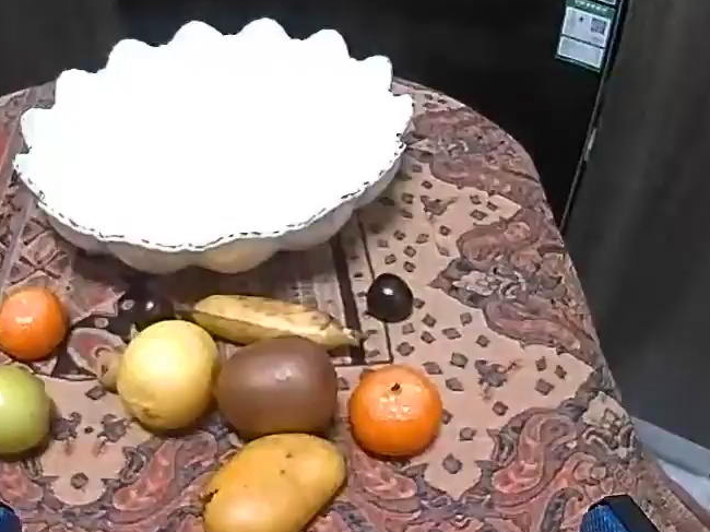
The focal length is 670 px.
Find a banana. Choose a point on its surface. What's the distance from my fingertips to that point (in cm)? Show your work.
Where the fingertips would meet: pixel (304, 491), depth ~ 12.9 cm
Banana: pixel (269, 319), depth ~ 38.6 cm
Forward = object depth - fingertip depth = 38.6 - 12.9 = 25.7 cm
Right of the fingertips ~ -1.8 cm
Down from the fingertips ~ -2.9 cm
Straight-line distance = sqrt(forward**2 + right**2 + down**2) = sqrt(25.7**2 + (-1.8)**2 + (-2.9)**2) = 25.9 cm
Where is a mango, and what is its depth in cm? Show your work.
Location: (274, 491)
Edges: (234, 454), (306, 527)
Apparent span = sqrt((306 - 234)**2 + (527 - 454)**2) = 103 px
Actual span ~ 4.9 cm
Depth = focal length * actual span / apparent span = 670 * 4.9 / 103 = 31.9 cm
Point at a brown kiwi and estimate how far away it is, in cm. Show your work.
Location: (277, 388)
Edges: (214, 390), (337, 383)
Apparent span = sqrt((337 - 214)**2 + (390 - 383)**2) = 123 px
Actual span ~ 6.3 cm
Depth = focal length * actual span / apparent span = 670 * 6.3 / 123 = 34.3 cm
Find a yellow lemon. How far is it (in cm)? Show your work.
Location: (168, 373)
Edges: (166, 320), (166, 433)
Apparent span = 433 - 320 = 113 px
Actual span ~ 5.9 cm
Depth = focal length * actual span / apparent span = 670 * 5.9 / 113 = 35.0 cm
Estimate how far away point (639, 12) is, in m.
0.481
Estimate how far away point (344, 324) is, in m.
0.411
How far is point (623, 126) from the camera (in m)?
0.562
